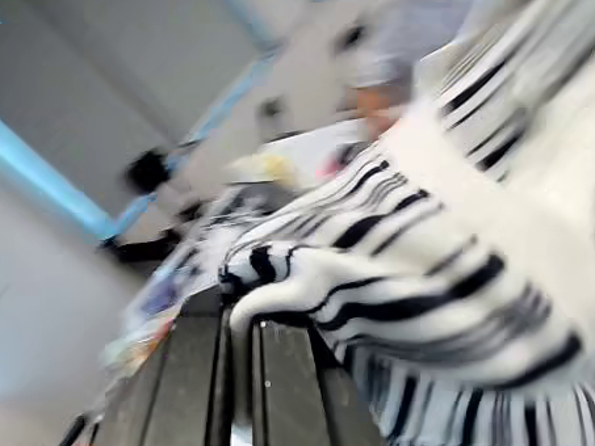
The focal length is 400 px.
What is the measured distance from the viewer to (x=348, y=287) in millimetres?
78

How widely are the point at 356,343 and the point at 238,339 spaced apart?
0.026 m

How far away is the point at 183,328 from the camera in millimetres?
70

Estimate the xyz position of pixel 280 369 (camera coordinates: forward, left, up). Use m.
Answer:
(0.063, 0.003, -0.024)

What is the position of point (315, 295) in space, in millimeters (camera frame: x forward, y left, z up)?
(76, -4, -14)

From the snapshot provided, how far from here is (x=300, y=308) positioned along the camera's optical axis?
0.075 m

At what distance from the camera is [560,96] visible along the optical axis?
15.4 cm

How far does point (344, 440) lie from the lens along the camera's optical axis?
56 mm

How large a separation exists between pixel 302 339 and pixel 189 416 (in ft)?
0.079

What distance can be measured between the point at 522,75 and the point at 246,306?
14.0cm

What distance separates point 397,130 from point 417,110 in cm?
1.9

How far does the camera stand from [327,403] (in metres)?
0.060

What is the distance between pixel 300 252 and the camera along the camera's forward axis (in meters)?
0.079

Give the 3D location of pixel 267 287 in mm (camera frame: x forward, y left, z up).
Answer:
(77, 6, -13)

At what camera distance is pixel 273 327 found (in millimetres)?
72

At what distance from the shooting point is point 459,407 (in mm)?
95
